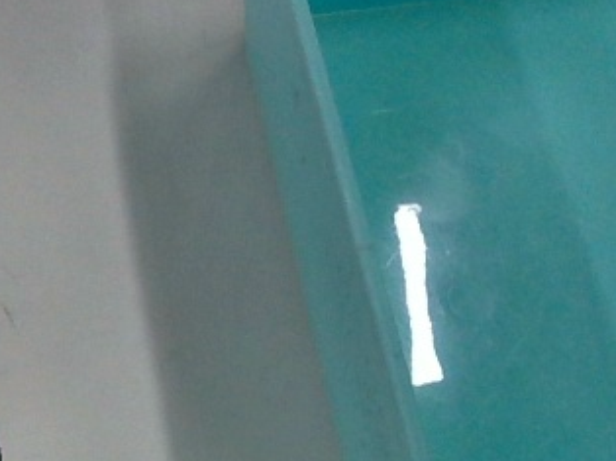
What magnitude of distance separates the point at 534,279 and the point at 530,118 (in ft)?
0.192

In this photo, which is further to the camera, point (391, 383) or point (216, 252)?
point (216, 252)

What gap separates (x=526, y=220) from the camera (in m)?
0.263

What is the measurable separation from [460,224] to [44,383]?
0.449 ft

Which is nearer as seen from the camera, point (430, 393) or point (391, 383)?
point (391, 383)

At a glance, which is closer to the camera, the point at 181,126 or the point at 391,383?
the point at 391,383

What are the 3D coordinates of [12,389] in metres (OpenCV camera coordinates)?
(-0.084, 0.045, 0.218)

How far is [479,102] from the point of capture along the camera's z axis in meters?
0.276

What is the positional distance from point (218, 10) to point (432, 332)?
13.1cm

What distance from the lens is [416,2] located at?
0.278 metres

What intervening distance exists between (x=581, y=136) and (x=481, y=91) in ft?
0.123

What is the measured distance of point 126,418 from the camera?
0.720ft

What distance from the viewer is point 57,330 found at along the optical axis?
22.6cm

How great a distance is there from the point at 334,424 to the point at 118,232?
0.087 m

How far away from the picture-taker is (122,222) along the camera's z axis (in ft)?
0.790

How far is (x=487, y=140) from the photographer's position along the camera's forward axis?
272 millimetres

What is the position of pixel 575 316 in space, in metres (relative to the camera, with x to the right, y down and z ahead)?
(0.084, 0.027, 0.253)

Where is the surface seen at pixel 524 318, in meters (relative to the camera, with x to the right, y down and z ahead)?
(0.067, 0.028, 0.250)

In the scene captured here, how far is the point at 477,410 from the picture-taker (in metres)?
0.236

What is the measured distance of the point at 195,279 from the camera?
23.7cm

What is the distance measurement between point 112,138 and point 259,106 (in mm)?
49
